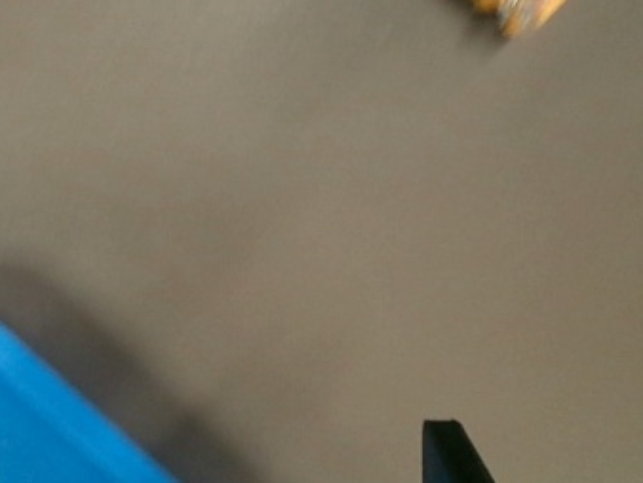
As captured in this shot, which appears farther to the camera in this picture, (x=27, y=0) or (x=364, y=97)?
(x=364, y=97)

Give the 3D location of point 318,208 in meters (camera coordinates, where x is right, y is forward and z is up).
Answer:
(-0.002, 0.322, 0.015)

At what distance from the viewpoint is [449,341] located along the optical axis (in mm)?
349

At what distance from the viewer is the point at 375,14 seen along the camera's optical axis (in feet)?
1.01

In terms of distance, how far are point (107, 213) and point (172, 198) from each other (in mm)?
28

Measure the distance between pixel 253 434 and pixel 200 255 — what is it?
8.7cm

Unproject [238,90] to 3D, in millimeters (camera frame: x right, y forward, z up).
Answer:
(-35, 304, 64)

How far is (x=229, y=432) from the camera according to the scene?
0.34 meters

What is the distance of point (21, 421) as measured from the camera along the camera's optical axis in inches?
12.42

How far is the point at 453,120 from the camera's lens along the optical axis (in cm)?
32.5

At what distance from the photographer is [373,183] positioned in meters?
0.33

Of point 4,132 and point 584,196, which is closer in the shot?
point 4,132

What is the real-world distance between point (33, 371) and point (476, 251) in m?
0.20

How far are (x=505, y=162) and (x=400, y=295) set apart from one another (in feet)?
0.25

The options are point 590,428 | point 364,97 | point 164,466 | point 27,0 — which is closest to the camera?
point 27,0

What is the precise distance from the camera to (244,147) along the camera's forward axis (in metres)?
0.31

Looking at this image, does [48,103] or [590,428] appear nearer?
[48,103]

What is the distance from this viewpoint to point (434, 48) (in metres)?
0.32

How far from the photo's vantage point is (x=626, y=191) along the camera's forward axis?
0.35 metres

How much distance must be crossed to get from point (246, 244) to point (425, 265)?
8.1cm

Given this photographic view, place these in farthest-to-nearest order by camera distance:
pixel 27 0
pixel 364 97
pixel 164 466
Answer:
pixel 164 466 → pixel 364 97 → pixel 27 0

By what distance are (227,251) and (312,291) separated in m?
0.04

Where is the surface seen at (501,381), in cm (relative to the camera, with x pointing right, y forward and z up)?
(8.3, 35.8, -6.4)
